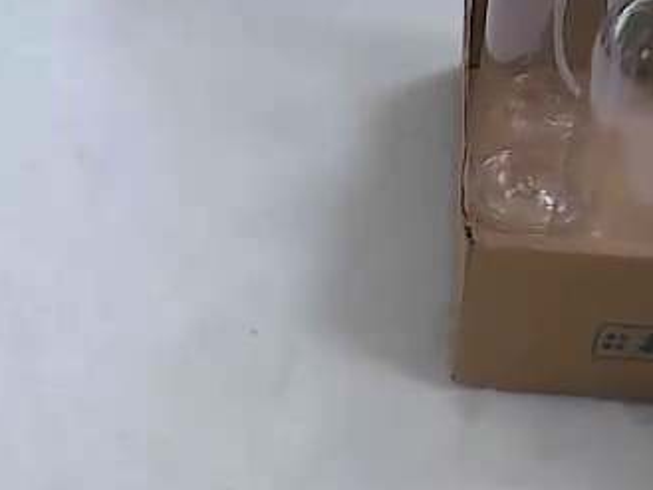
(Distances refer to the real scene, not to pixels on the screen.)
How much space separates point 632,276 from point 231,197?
5.74 inches

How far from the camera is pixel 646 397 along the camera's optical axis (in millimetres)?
229

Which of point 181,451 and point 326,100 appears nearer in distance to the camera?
point 181,451

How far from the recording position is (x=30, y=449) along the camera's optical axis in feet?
0.771

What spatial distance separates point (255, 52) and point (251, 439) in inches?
7.21

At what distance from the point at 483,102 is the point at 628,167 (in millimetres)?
98

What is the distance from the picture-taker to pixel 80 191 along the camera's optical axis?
0.310 m

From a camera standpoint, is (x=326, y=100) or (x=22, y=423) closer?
(x=22, y=423)

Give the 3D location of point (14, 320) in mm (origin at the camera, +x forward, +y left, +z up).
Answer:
(269, 94, -23)

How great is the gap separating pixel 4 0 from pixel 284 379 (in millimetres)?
251

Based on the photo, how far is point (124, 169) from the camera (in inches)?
12.50

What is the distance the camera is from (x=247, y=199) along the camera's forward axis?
0.302 m

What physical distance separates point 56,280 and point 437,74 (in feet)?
0.527

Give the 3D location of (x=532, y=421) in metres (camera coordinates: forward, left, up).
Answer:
(0.230, -0.054, -0.046)

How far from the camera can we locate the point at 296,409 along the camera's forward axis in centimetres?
23.9

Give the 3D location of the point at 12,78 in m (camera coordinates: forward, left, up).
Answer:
(0.362, 0.124, 0.066)

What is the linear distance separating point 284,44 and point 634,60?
0.623 feet

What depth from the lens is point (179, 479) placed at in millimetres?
226

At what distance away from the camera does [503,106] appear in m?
0.307

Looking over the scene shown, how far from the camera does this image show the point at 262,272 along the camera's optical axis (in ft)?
0.911

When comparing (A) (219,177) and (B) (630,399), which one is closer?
(B) (630,399)
